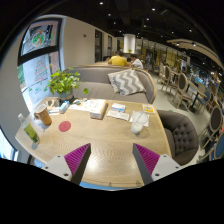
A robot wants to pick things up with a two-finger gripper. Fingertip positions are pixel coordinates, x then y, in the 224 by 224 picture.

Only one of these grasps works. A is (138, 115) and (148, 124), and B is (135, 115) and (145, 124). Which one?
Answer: A

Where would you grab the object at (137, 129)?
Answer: [[136, 117], [146, 127]]

